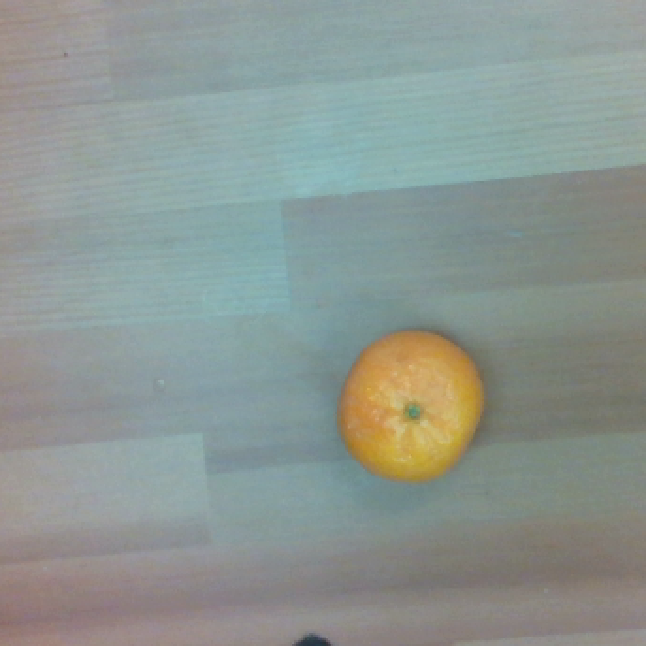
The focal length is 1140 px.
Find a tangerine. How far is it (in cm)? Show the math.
Location: (413, 387)
Edges: (376, 474), (444, 337)
Span in pixels = sqrt((444 - 376)^2 + (474 - 337)^2) = 153 px
Real span ≈ 5.2 cm
Distance from the camera = focal length * real span / span in pixels = 1140 * 5.2 / 153 = 38.7 cm
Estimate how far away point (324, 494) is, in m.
0.41
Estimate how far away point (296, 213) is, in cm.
41.6
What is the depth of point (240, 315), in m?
0.42
